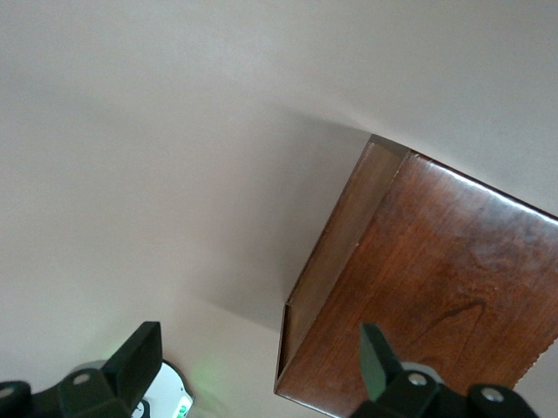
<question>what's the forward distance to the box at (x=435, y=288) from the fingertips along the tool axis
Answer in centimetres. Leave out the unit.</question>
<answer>20.8</answer>
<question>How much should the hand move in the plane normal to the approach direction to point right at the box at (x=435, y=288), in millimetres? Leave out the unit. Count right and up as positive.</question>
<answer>[181, -41]</answer>
